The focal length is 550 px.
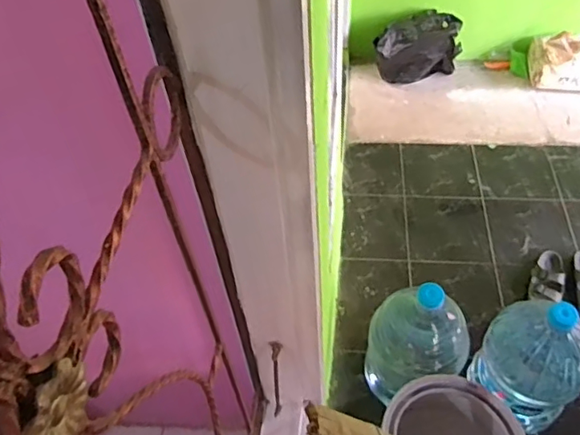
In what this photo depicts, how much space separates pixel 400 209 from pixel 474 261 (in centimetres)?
33.8

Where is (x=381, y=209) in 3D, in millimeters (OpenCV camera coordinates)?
(356, -31, 2088)

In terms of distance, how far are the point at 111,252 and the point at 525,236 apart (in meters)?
1.864

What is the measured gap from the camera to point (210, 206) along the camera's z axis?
25.44 inches

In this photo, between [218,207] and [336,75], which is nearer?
[218,207]

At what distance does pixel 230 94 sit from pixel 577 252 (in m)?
1.742

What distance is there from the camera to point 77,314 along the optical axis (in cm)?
34.2

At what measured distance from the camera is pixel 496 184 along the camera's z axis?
2100 millimetres

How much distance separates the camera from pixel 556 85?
241.1 cm

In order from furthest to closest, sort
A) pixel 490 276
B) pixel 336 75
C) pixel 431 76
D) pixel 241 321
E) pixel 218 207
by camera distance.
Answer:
1. pixel 431 76
2. pixel 490 276
3. pixel 336 75
4. pixel 241 321
5. pixel 218 207

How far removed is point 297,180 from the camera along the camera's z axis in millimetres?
597

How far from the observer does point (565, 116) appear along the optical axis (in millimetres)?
2398

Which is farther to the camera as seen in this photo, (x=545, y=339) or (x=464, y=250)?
(x=464, y=250)

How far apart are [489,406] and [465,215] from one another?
171.6 cm

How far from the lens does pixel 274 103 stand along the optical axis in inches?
20.22

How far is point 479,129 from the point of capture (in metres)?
2.289

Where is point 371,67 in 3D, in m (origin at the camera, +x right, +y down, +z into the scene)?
(0.394, -0.714, 2.580)

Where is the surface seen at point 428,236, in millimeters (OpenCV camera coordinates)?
(518, 68, 2004)

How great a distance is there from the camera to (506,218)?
2.022 meters

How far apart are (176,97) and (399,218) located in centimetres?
165.5

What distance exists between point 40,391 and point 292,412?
86.5 centimetres

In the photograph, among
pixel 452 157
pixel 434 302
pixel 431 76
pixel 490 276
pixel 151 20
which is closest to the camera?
pixel 151 20

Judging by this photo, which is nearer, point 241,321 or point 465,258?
point 241,321
